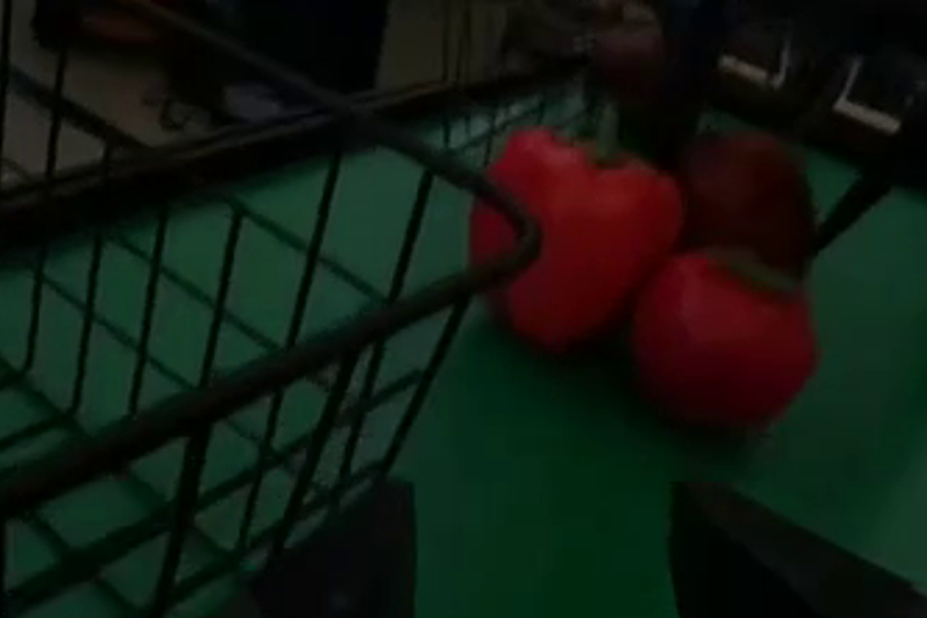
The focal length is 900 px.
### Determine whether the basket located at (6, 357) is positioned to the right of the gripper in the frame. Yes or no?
No

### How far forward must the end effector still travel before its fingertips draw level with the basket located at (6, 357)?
7.1 inches

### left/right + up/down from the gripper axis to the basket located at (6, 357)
Left by 6.4 inches, down by 1.7 inches

